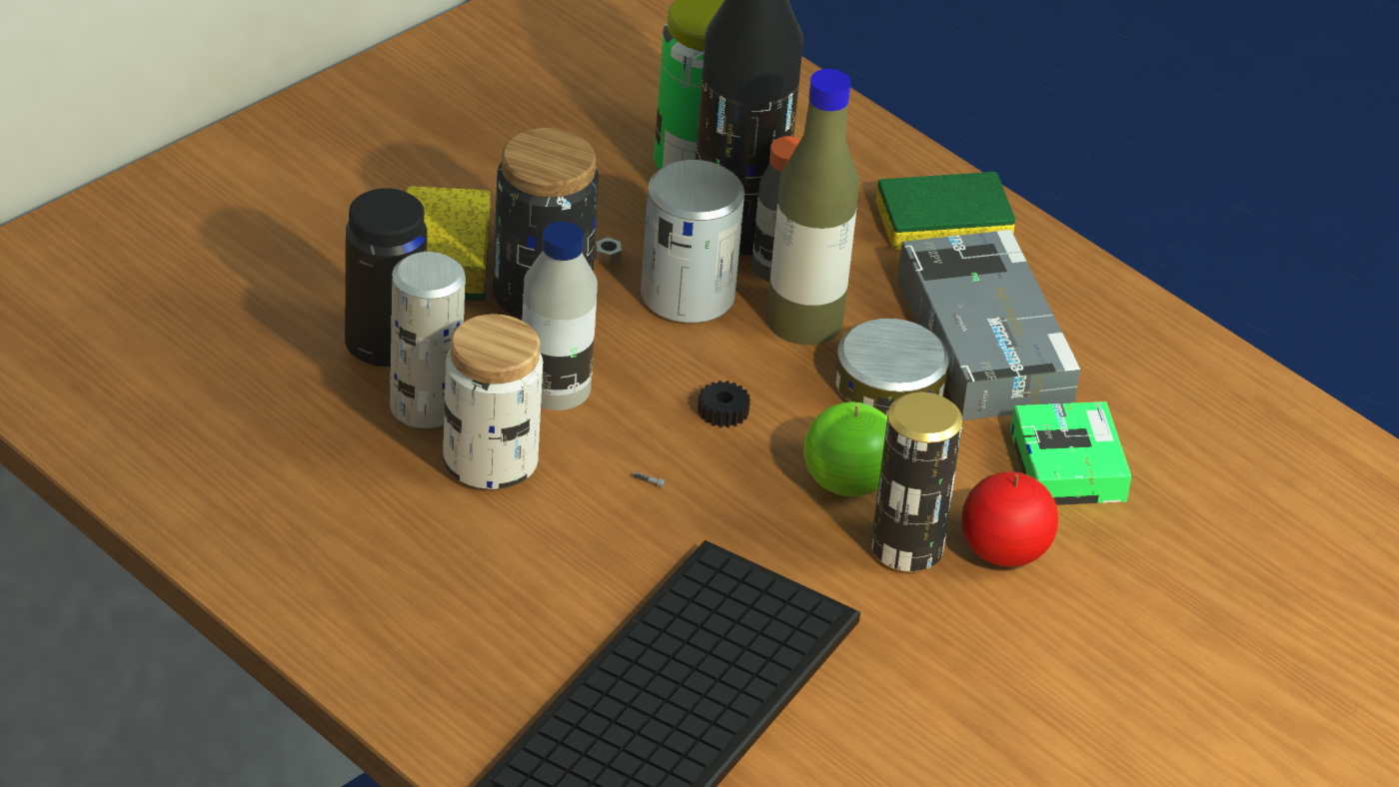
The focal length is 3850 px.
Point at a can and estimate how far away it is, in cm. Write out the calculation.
Location: (692, 241)
Opposite edges: (685, 323), (698, 160)
Size in pixels = √((698 − 685)² + (323 − 160)²) = 164 px
True size ≈ 12.7 cm
Distance = focal length × true size / size in pixels = 3850 × 12.7 / 164 = 298.1 cm
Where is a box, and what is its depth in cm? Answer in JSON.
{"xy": [988, 323], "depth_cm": 295.3}
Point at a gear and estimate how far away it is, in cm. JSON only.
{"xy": [723, 403], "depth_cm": 290.0}
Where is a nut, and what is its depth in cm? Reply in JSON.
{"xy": [608, 251], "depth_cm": 303.7}
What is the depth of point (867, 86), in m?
4.772
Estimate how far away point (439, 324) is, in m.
2.807
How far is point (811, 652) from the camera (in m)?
2.702
